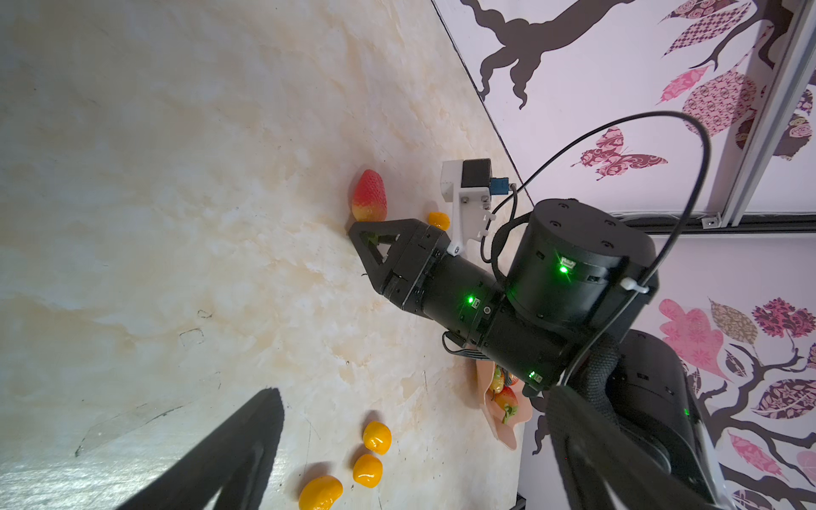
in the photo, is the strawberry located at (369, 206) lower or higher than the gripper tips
Higher.

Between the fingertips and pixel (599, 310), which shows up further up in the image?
Pixel (599, 310).

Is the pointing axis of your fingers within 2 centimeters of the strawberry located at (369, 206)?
no

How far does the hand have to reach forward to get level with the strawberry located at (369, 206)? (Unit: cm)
Approx. 20.1 centimeters.

